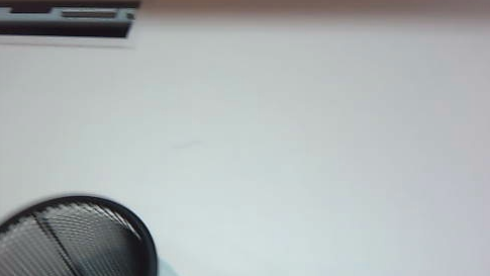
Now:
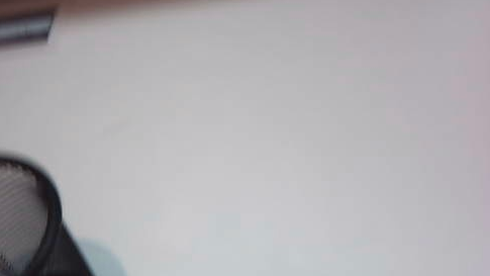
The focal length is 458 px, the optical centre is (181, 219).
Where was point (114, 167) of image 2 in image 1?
[181, 186]
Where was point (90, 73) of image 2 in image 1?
[166, 81]
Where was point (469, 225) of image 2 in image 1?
out of view
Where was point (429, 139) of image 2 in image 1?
out of view
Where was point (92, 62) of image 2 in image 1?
[169, 68]
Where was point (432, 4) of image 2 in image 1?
out of view
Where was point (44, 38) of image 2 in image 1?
[124, 34]
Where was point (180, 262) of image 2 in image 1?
out of view
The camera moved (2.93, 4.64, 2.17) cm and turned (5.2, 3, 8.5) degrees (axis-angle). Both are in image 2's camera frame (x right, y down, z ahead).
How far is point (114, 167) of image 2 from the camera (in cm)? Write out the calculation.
Same point in image 1: (181, 186)
Lens distortion: small
Corrected for the turn = (181, 186) rotated by (-5.2, -3, -8.5) degrees = (155, 230)
Parallax in y = 230 - 167 = 63 px
Pixels from centre = 230 - 219 = 11 px
Depth = (focal length × move down - pixels from centre × move ahead) / parallax = (458 × 4.64 - 11 × 2.17) / 63 = (2125.12 - 23.87) / 63 = 2101.25 / 63 = 33.4 cm
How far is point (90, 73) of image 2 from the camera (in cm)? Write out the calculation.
Same point in image 1: (166, 81)
Lens distortion: small
Corrected for the turn = (166, 81) rotated by (-5.2, -3, -8.5) degrees = (126, 130)
Parallax in y = 130 - 73 = 57 px
Pixels from centre = 130 - 219 = -89 px
Depth = (focal length × move down - pixels from centre × move ahead) / parallax = (458 × 4.64 - (-89) × 2.17) / 57 = (2125.12 - (-193.13)) / 57 = 2318.25 / 57 = 40.7 cm
